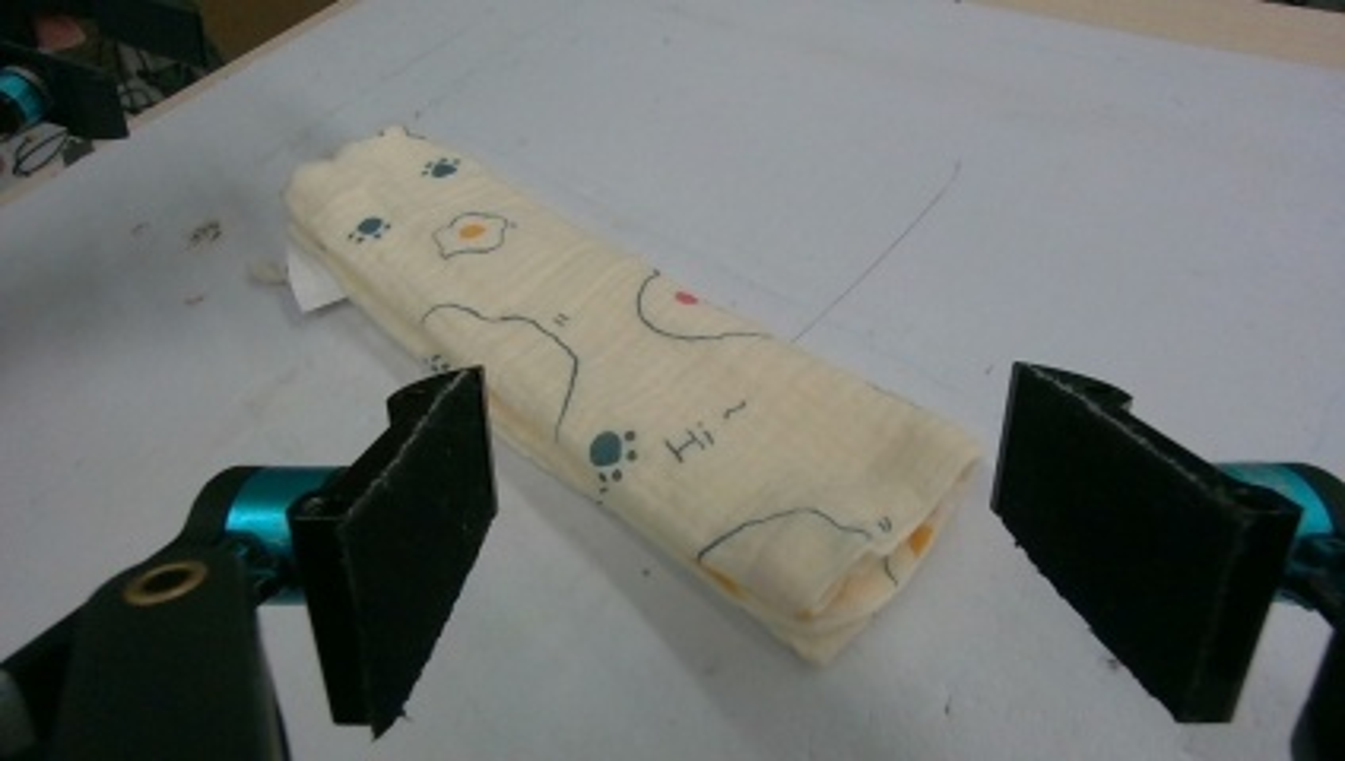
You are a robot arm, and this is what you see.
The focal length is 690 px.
**How much jaw opening does the cream cotton cloth located at column 772, row 467 require? Give it in cm.**
7.4 cm.

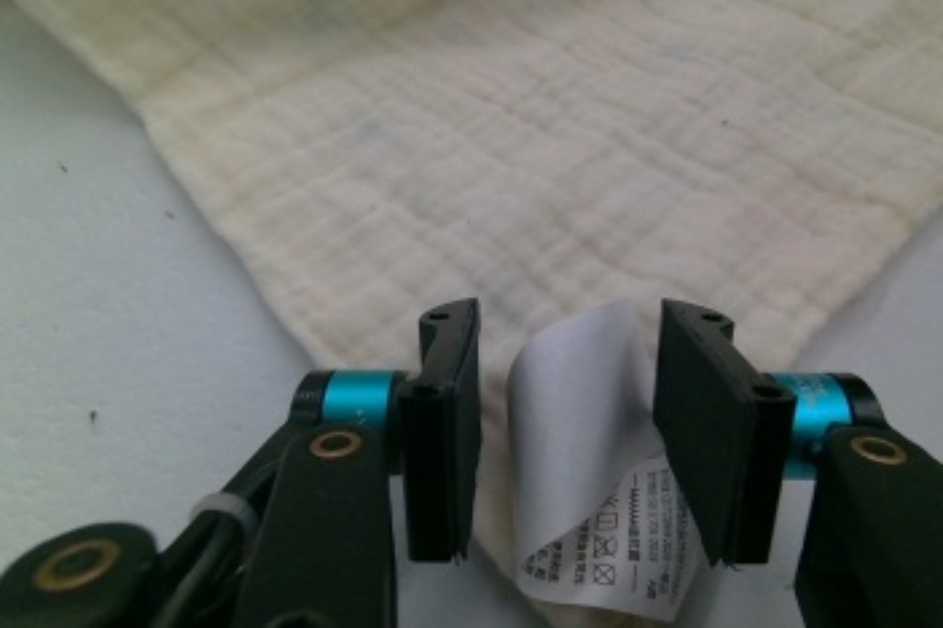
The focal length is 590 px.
**How much jaw opening does the white care tag located at column 611, row 548 require? Give it in cm.**
2.3 cm.

